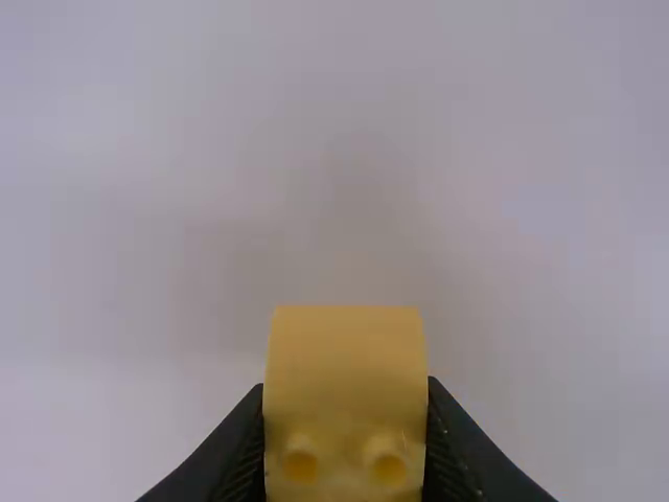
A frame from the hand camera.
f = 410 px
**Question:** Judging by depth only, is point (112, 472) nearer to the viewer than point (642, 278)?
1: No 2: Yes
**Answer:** 1

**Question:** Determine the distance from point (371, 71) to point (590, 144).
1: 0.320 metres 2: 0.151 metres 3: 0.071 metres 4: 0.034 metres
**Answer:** 3

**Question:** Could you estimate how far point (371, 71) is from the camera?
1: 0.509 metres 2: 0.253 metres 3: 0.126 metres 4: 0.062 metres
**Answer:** 3

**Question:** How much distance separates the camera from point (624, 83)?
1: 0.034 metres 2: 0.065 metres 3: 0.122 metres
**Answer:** 3

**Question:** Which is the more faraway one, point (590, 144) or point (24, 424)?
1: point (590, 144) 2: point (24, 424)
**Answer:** 2

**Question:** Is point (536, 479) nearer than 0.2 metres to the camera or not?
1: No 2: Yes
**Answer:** 2

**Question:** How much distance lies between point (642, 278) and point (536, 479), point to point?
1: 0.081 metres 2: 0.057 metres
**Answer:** 1

